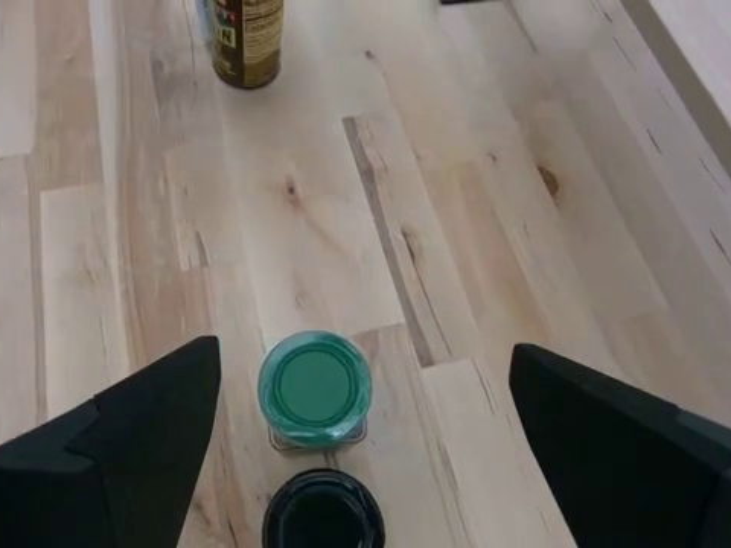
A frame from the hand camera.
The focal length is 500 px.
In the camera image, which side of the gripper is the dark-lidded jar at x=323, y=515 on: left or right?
left

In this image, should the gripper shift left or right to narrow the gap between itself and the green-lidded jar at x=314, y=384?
left

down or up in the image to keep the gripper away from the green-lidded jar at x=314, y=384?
up

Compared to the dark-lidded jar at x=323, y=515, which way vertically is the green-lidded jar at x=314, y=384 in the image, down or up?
up

